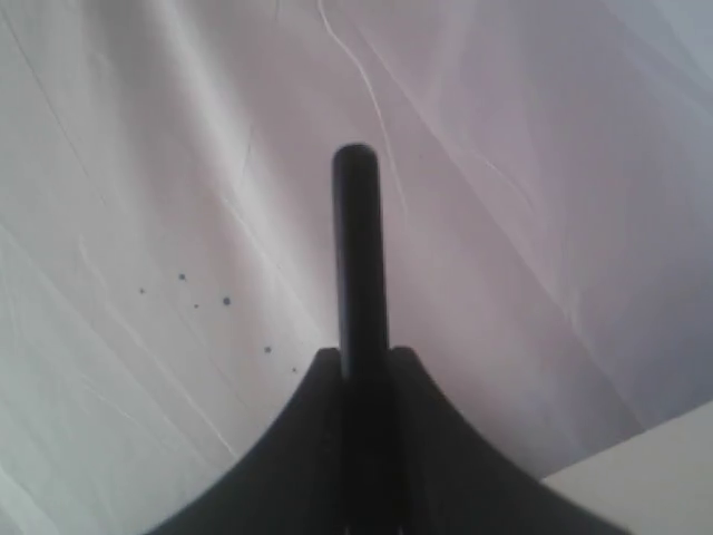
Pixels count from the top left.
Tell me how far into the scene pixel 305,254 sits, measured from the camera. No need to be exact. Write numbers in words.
sixty-six centimetres
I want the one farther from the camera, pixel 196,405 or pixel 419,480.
pixel 196,405
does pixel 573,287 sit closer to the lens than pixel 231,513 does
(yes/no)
no
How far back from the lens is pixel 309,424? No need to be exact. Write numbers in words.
nine centimetres
